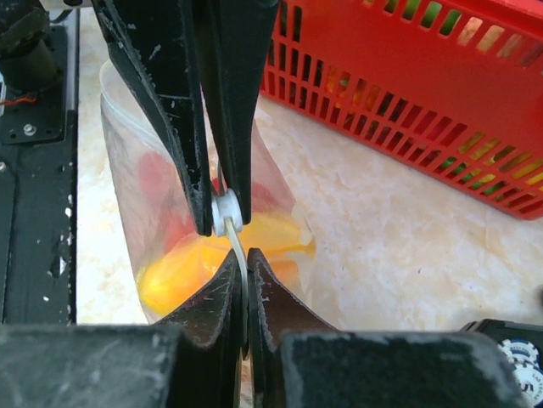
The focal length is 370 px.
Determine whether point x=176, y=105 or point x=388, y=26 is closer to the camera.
point x=176, y=105

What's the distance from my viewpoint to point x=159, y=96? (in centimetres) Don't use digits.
nine centimetres

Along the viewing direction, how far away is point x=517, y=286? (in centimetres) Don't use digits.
forty-one centimetres

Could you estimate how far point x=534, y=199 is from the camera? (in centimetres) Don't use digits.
thirty-nine centimetres

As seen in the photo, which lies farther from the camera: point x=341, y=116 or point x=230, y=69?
point x=341, y=116

